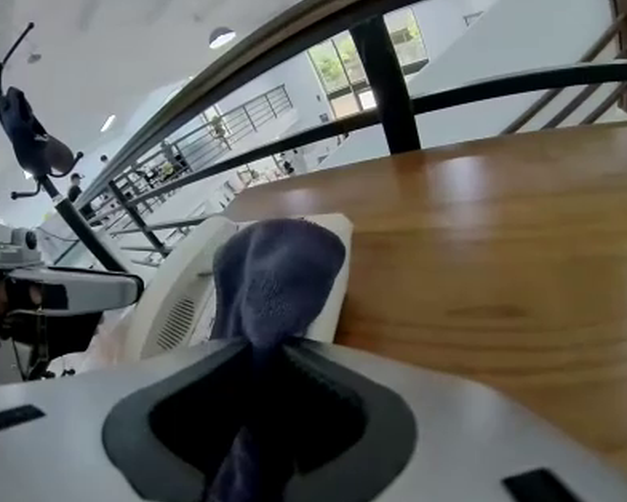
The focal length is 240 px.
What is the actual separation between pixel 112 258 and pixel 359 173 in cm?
83.2

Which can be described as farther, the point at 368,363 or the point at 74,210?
the point at 74,210

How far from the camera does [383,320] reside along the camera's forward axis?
7.31 inches

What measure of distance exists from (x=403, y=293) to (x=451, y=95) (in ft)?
1.19

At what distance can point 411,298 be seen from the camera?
0.19m

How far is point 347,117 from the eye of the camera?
0.44 metres

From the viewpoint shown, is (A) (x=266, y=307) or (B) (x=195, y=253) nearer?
(A) (x=266, y=307)

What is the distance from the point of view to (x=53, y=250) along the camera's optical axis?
1181 mm

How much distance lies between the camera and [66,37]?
5.652ft

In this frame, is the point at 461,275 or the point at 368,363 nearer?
the point at 368,363

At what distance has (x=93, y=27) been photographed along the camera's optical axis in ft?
6.66

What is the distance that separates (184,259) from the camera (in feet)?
0.61

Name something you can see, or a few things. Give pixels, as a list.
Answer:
- dark blue cloth [275, 269]

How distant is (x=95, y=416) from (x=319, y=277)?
0.323 ft

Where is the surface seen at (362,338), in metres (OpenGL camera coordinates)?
(0.038, -0.065, -0.182)

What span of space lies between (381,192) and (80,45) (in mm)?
5615

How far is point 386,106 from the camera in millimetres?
395

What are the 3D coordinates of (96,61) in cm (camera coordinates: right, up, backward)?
(-393.9, 355.8, -253.3)
